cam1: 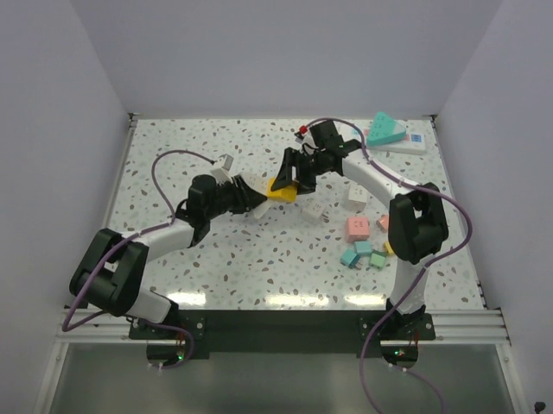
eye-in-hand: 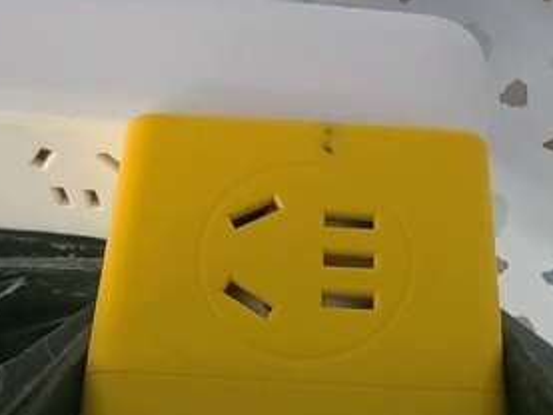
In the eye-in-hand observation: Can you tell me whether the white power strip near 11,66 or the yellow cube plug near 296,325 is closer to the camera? The yellow cube plug
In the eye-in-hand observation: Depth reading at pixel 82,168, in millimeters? 144 mm
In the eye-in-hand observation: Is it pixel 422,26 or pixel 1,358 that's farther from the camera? Pixel 1,358
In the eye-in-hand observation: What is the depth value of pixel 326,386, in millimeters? 104 mm
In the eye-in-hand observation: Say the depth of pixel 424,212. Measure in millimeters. 116 mm
